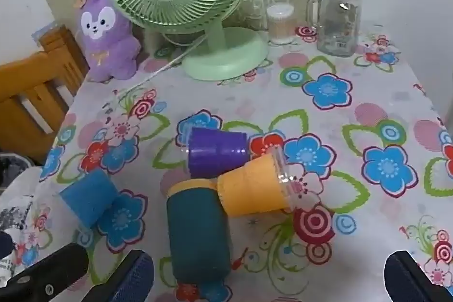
For someone looking through this camera's viewfinder, is the purple plush toy on their left or right? Answer in JSON.
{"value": "left"}

Once the image is turned upside down by a half-turn rotation, is the purple cup seen at 216,151 on the left or right of the purple plush toy? Answer in JSON.
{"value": "left"}

If an ultrasonic sensor beside the lens pinged both, which echo would return first: the purple plush toy or the orange cup seen at 253,188? Answer in JSON.
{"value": "the orange cup"}

If the camera moved only as far as the purple plush toy is away, would it still fall short of the orange cup seen at 253,188? Answer in JSON.
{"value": "no"}

